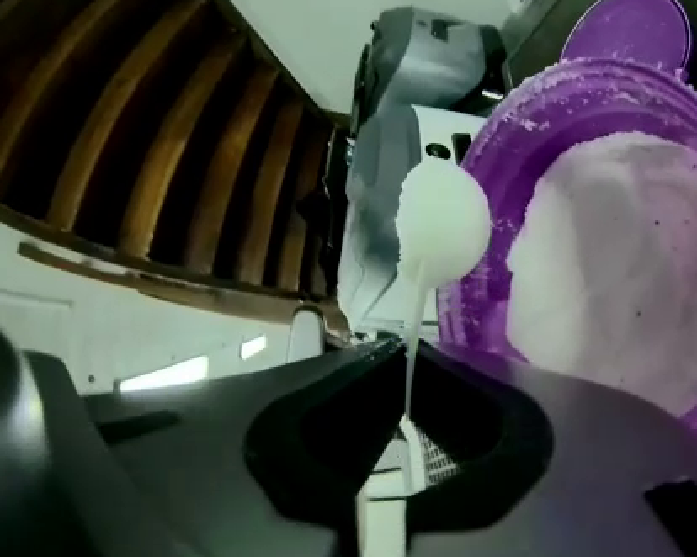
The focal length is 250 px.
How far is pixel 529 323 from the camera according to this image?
0.141 metres

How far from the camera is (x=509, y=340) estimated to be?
15.0 centimetres

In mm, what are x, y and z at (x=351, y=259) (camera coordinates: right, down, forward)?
(4, -35, 490)

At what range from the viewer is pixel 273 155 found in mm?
1359

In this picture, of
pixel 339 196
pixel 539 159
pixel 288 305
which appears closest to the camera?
pixel 539 159

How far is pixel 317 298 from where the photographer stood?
1.643 meters

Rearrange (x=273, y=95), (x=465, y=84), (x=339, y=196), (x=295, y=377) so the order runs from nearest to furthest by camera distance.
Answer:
(x=295, y=377) < (x=339, y=196) < (x=465, y=84) < (x=273, y=95)

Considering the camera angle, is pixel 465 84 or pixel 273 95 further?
pixel 273 95

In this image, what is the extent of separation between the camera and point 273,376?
84mm

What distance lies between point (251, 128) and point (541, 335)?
139.2cm

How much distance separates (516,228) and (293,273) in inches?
57.72

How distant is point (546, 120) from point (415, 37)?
0.892 metres

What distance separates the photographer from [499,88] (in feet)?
2.053

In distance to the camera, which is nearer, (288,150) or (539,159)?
(539,159)

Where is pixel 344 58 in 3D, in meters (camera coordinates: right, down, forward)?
(-0.087, -1.184, 1.081)

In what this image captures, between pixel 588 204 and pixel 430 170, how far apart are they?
10.4cm

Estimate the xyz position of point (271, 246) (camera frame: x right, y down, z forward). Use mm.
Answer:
(-414, -161, 1384)

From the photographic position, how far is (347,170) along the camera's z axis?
0.507 m

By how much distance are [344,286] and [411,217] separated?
0.485 metres

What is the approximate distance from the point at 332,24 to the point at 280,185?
89.7 centimetres

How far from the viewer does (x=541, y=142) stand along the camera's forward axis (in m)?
0.099

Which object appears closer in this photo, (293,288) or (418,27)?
(418,27)

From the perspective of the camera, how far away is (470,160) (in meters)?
0.127
